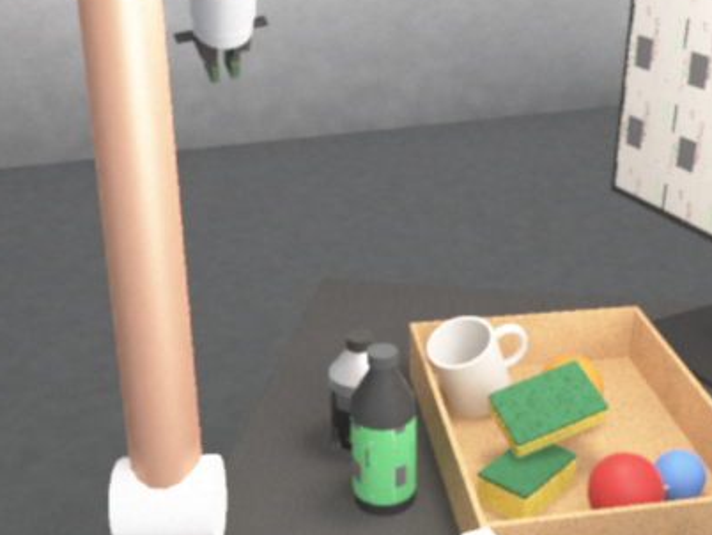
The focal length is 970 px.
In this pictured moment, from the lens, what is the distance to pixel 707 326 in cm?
131.9

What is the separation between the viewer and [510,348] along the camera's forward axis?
1.236 metres

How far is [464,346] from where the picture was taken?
116.7 cm

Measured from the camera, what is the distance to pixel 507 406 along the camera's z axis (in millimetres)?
1011

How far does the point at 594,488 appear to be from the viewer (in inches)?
36.41

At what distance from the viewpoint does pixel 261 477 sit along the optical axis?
105.6 cm

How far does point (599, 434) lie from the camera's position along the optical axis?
1.099 meters
